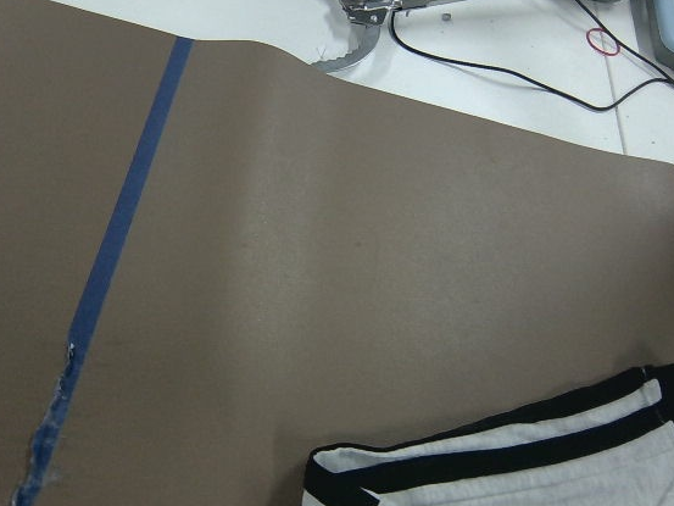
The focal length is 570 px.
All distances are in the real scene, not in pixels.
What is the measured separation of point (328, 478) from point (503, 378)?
112mm

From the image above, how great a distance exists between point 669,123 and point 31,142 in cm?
60.7

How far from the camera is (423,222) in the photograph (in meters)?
0.33

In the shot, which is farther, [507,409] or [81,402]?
[507,409]

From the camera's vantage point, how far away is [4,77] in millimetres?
296

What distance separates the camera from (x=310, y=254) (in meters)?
0.30

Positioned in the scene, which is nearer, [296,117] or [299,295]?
[299,295]

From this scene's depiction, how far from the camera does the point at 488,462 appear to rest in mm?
269

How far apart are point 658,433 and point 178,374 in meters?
0.25

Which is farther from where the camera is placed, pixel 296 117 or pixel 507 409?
pixel 296 117

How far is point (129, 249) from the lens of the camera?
270 mm

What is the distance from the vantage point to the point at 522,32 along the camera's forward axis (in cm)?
61.5

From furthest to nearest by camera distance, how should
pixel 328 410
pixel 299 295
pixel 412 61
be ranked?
pixel 412 61 > pixel 299 295 > pixel 328 410

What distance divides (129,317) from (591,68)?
565 millimetres

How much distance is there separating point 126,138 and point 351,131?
5.12 inches

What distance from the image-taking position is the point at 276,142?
324mm

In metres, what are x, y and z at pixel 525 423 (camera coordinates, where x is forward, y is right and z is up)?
(0.283, 0.093, -0.084)

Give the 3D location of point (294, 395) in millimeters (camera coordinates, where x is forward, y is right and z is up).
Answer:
(259, -20, -65)

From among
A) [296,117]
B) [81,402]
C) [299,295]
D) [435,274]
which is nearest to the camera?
[81,402]

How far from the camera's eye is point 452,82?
55.0 centimetres

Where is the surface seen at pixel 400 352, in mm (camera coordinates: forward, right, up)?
(284, 31, -50)

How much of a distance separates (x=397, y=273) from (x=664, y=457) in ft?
0.54

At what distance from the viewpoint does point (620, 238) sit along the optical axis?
36.1 cm
